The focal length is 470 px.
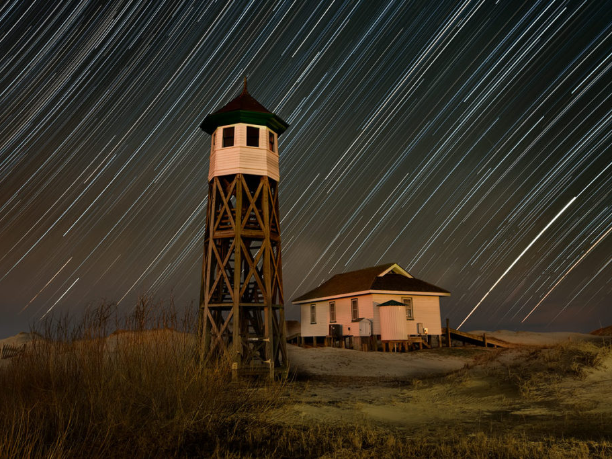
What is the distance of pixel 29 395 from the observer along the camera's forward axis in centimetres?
705

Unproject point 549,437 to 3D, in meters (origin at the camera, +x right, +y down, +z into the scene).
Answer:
(3.70, 3.17, 7.24)

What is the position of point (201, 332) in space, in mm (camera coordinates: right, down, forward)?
(-3888, 3855, 17355)

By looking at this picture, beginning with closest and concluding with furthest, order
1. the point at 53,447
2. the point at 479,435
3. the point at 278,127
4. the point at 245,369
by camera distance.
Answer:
the point at 53,447 < the point at 479,435 < the point at 245,369 < the point at 278,127

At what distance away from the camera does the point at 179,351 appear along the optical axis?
26.6 feet

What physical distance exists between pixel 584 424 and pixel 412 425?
285 centimetres

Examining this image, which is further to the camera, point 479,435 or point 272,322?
point 272,322

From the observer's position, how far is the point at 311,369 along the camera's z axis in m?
21.2

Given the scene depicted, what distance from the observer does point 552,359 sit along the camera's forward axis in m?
13.4

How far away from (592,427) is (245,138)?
1556cm

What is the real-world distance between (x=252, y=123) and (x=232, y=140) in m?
1.10

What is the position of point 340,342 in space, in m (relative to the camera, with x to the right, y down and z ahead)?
(2.39, 7.77, 32.33)

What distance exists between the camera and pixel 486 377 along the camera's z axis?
532 inches

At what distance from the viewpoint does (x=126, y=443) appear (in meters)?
6.23

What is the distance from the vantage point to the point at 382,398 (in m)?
12.4

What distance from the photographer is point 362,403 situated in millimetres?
11252

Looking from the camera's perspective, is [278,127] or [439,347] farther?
[439,347]

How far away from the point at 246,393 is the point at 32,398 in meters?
3.85

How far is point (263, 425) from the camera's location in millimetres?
8186

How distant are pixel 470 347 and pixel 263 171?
1889cm

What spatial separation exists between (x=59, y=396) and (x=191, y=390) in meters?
1.96

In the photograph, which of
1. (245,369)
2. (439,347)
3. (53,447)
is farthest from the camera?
(439,347)
